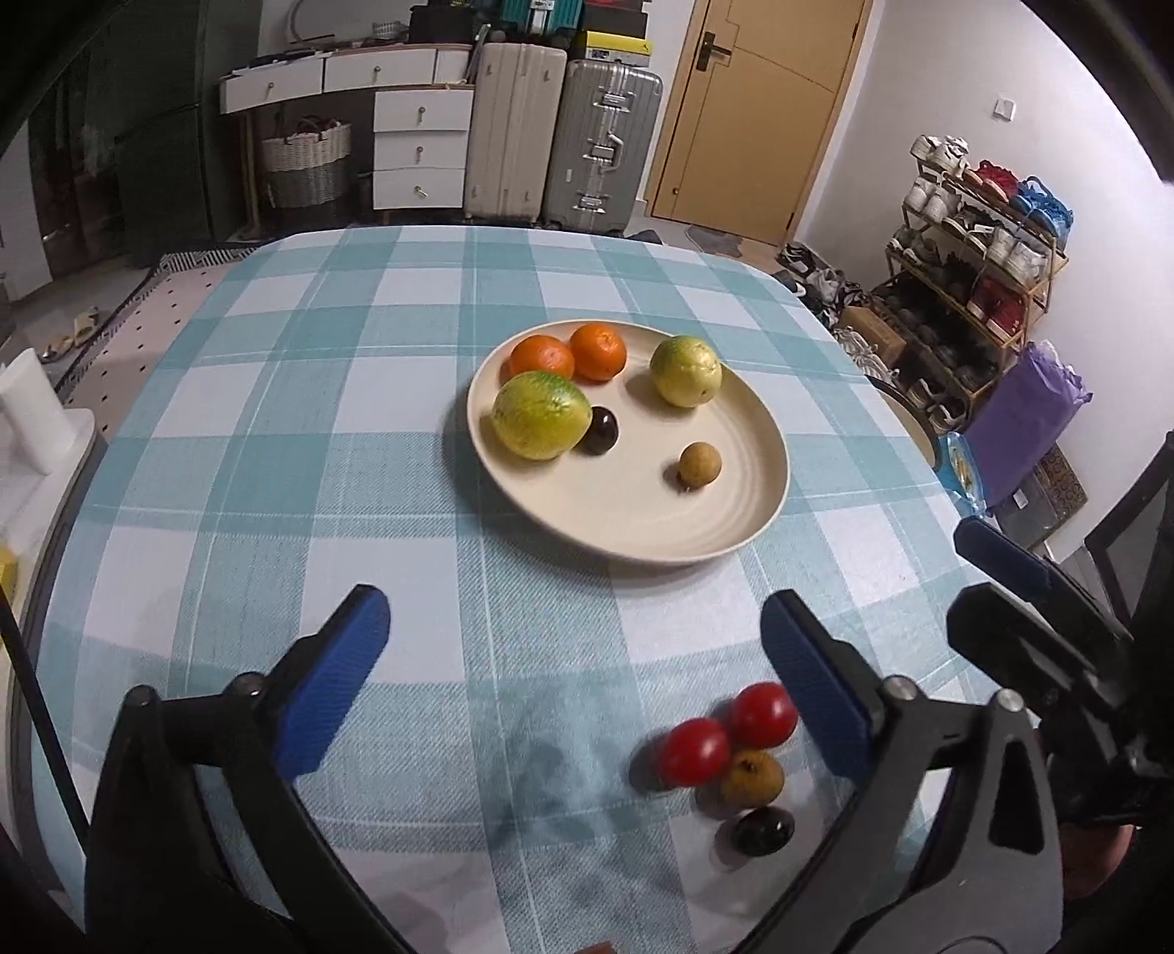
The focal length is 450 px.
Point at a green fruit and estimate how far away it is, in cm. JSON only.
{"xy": [540, 412], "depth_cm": 23.8}
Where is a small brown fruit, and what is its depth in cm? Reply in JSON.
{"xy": [752, 783], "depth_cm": 14.5}
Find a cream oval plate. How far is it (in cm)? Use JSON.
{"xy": [621, 505], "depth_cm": 26.1}
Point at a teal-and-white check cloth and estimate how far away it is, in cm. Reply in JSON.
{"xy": [291, 459], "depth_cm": 23.8}
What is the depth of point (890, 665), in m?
0.22
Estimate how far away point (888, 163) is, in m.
1.54
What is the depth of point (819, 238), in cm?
216.3
